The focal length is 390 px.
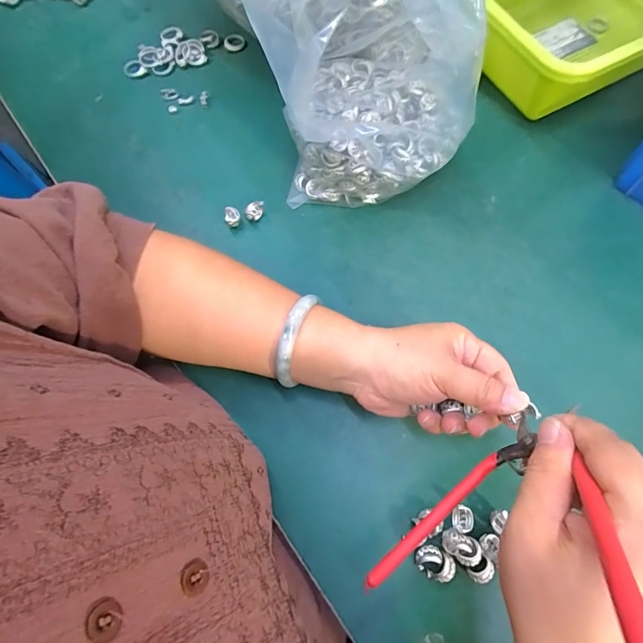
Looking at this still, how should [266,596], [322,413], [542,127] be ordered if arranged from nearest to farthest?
[266,596], [322,413], [542,127]

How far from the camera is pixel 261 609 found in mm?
186

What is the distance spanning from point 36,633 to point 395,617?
209 millimetres

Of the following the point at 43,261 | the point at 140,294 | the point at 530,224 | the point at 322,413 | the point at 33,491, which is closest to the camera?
the point at 33,491

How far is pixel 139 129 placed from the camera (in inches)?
16.16

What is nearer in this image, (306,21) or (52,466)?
(52,466)

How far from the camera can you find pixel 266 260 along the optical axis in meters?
0.36

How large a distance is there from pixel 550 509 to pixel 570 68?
35.9 cm

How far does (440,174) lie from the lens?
1.246 ft

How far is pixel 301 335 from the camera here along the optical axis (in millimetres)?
259

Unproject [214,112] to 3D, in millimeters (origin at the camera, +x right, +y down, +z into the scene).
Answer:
(-108, -213, 423)

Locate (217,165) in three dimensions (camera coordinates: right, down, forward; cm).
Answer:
(-9.9, -14.9, 39.6)

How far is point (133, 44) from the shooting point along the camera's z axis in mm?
459

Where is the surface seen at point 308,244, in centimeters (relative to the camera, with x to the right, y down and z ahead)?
(-1.1, -6.8, 35.9)

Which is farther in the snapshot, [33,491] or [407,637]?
[407,637]

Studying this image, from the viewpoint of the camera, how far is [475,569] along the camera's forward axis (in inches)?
9.74

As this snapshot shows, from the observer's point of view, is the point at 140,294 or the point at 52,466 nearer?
the point at 52,466

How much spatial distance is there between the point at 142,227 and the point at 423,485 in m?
0.27

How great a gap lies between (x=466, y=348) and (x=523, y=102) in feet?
0.93

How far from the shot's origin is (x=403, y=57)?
381mm

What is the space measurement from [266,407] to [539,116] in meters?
0.39

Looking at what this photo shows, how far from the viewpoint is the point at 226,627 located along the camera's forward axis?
0.17 meters

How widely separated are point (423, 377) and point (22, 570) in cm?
19.7
